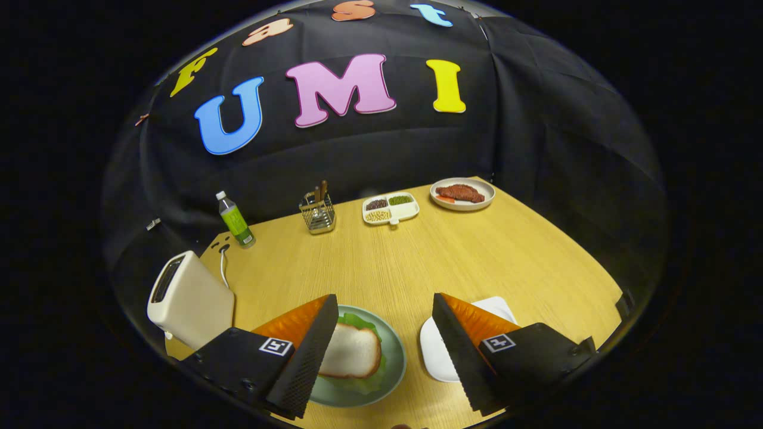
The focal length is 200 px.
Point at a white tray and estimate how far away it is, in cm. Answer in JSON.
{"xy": [401, 212], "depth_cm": 50.9}
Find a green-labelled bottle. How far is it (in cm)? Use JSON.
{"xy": [229, 210], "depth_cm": 44.8}
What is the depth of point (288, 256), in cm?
43.8
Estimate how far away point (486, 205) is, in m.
0.47
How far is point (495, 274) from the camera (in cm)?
29.3
